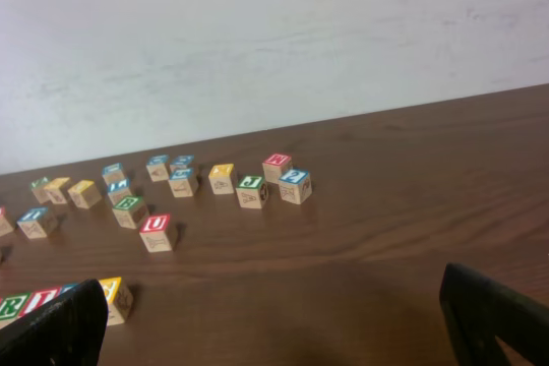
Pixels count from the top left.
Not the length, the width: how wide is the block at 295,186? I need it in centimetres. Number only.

3.9

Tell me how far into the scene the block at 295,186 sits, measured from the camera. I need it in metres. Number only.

0.394

